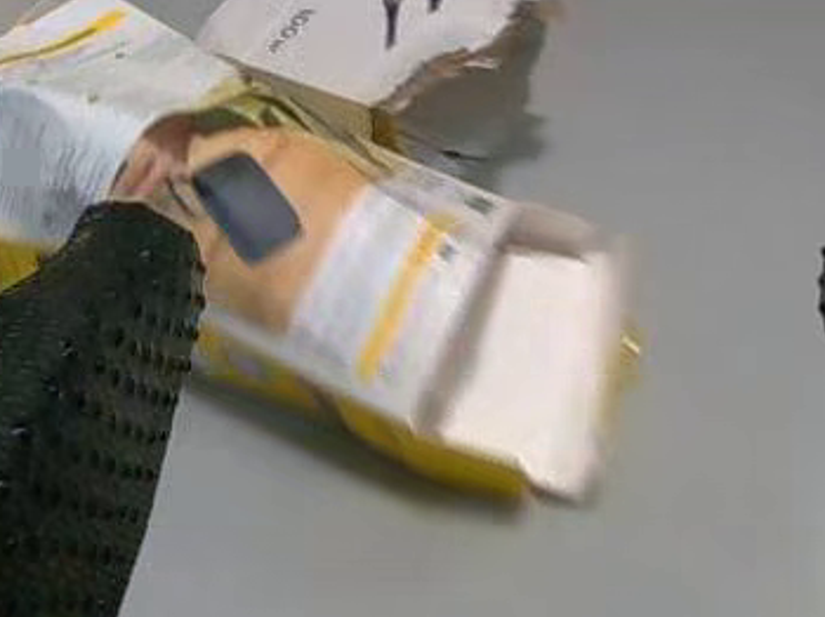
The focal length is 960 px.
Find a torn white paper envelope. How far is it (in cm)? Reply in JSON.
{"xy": [432, 50], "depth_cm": 29.9}
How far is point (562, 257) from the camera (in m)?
0.270
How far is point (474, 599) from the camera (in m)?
0.185
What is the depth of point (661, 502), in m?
0.207
